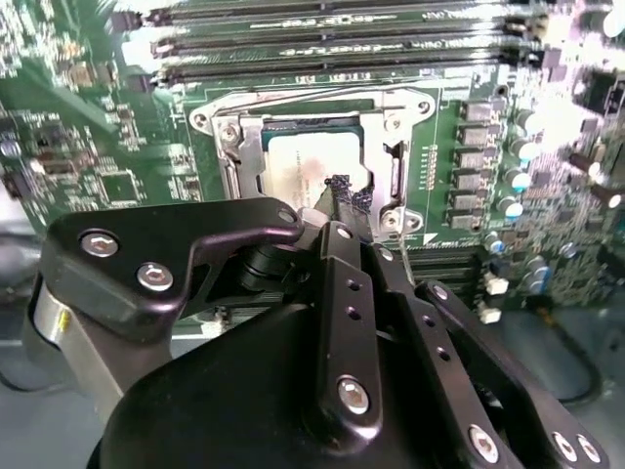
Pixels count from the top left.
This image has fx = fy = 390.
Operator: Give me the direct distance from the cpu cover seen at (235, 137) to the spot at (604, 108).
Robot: Approximately 148 mm.
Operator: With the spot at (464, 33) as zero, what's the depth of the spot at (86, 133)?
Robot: It's 23 mm deeper.
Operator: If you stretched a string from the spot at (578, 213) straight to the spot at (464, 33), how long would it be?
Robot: About 108 mm, straight-line.
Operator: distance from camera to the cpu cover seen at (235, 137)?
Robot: 162 mm, roughly.
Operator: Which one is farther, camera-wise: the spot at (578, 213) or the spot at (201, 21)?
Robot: The spot at (578, 213), it's more distant.
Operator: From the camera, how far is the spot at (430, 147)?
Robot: Its depth is about 171 mm.
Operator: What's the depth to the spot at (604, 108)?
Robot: It's 152 mm away.
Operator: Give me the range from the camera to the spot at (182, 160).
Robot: Its depth is about 174 mm.
